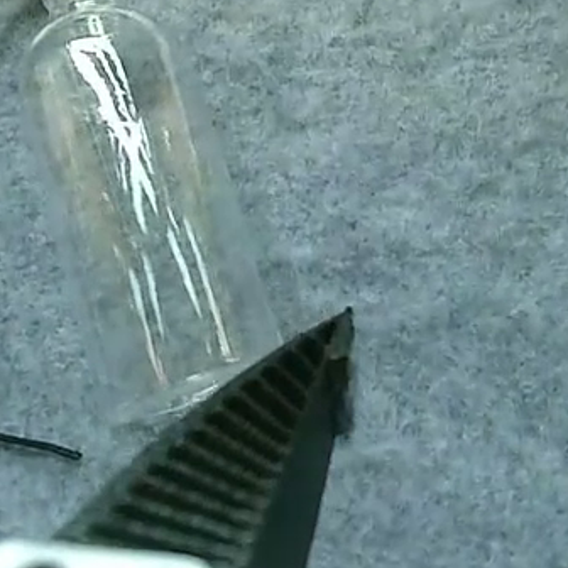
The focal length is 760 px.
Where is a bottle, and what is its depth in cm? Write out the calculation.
Pixel: (156, 245)
Edge pixels: (57, 206), (222, 155)
Size in the image = sqrt((222 - 57)**2 + (206 - 155)**2) = 173 px
Actual size ~ 4.7 cm
Distance from the camera = focal length * actual size / size in the image = 760 * 4.7 / 173 = 20.6 cm
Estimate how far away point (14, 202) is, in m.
0.207
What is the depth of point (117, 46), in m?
0.179
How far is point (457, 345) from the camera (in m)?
0.183
